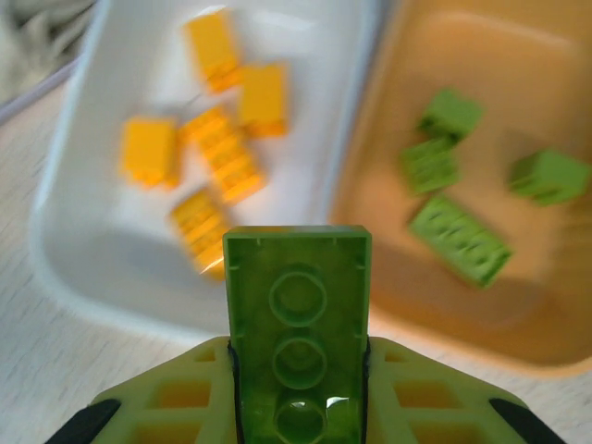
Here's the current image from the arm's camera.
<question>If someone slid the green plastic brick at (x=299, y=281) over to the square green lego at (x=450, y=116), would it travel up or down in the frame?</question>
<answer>up</answer>
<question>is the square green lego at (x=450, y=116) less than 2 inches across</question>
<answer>yep</answer>
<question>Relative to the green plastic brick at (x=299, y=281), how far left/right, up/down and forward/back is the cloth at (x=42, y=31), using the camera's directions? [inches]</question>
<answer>left by 7.0 inches, up by 5.7 inches, forward by 6.9 inches</answer>
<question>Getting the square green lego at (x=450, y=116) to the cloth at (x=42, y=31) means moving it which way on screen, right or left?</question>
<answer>left</answer>
